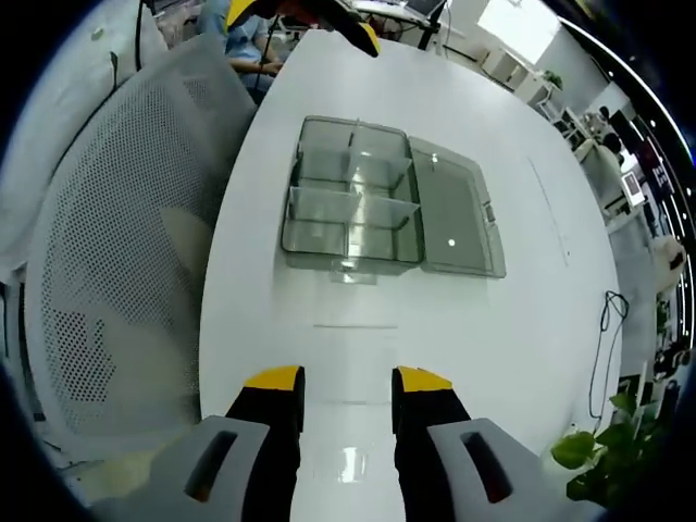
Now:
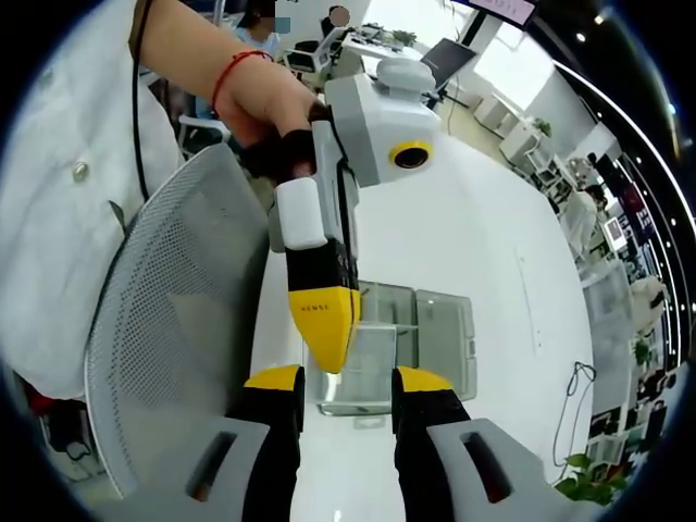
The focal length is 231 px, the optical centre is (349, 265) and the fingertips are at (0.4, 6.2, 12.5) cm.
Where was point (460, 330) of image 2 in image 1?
[473, 199]
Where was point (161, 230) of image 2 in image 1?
[144, 89]
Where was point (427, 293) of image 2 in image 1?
[426, 144]
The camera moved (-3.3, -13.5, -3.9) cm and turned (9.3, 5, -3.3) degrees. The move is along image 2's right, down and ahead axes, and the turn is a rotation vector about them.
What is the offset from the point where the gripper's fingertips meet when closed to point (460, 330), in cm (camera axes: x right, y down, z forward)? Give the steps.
Same point in image 1: (473, 199)
Lens distortion: too large to triangulate
Depth by eye ≈ 31.1 cm
Right of the camera ≈ 16.9 cm
Down from the camera ≈ 9.7 cm
Offset = (right, down, depth) − fingertips = (16.9, 9.7, 31.1) − (0.4, 6.2, 12.5) = (16.5, 3.5, 18.6) cm
Is that point where the fingertips would close? no
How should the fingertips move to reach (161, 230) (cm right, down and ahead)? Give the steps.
Same point in image 1: (144, 89)
Lens distortion: too large to triangulate
Depth by eye ≈ 15.4 cm
Right of the camera ≈ -16.8 cm
Down from the camera ≈ -3.2 cm
Offset = (right, down, depth) − fingertips = (-16.8, -3.2, 15.4) − (0.4, 6.2, 12.5) = (-17.2, -9.4, 2.9) cm
Is that point where the fingertips would close? no
